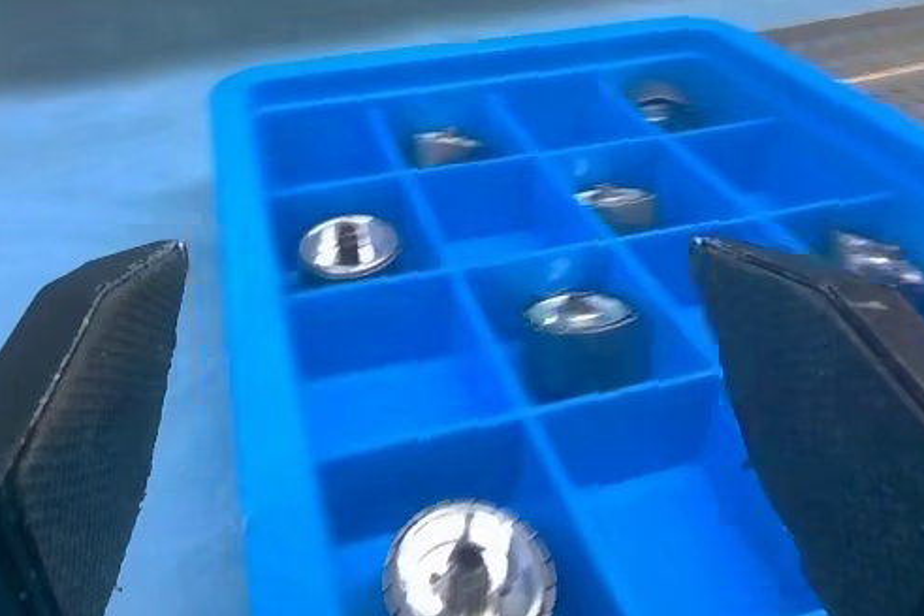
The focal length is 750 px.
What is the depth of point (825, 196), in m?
0.273
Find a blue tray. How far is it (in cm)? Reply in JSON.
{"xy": [635, 494], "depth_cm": 19.2}
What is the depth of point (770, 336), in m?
0.085
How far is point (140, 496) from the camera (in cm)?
8.3
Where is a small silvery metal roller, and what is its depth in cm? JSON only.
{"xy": [467, 571], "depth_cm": 15.9}
